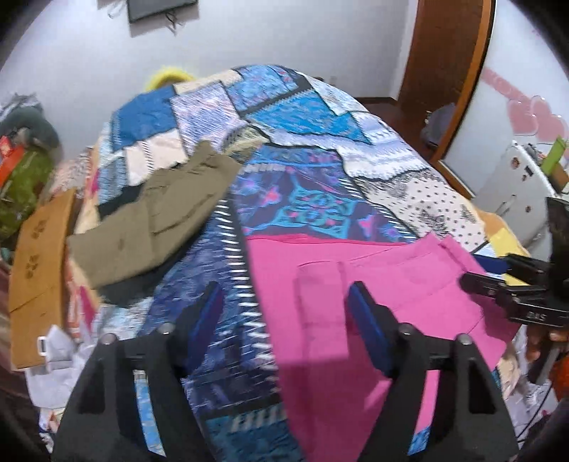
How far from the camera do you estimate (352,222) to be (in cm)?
24.6

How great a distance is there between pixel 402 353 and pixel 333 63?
1.941 m

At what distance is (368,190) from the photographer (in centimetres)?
34.2

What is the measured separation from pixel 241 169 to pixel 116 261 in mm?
255

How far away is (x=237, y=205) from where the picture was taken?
0.871 ft

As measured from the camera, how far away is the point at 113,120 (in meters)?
0.453

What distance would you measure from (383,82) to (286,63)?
3.725ft

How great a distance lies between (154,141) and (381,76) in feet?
7.123

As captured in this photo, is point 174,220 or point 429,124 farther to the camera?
point 429,124

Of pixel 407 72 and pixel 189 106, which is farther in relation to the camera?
pixel 407 72

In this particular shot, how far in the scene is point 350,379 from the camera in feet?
0.375

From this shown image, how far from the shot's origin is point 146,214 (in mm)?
329

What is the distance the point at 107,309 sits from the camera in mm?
239

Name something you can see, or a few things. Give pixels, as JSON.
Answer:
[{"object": "white appliance", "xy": [512, 192]}, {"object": "brown cardboard box", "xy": [39, 277]}, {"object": "patchwork bedspread", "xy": [285, 117]}]

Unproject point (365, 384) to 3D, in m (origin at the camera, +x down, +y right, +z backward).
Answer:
(0.103, 0.053, -0.110)

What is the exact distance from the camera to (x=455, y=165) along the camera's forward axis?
1062mm

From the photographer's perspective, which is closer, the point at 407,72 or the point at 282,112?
the point at 282,112

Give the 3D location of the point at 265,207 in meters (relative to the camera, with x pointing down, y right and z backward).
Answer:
(-0.027, -0.026, -0.272)
